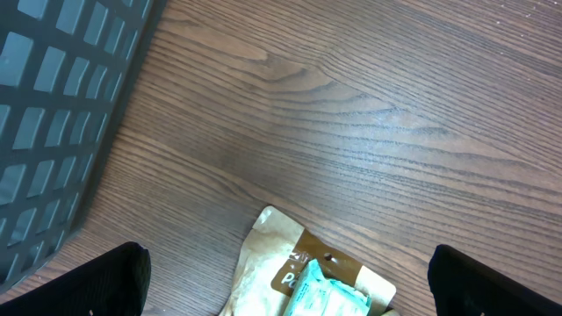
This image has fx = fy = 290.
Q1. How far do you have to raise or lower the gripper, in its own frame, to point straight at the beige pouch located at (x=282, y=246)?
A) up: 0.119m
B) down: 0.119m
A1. B) down: 0.119m

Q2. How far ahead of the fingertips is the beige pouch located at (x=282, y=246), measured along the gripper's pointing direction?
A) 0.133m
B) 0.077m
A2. A) 0.133m

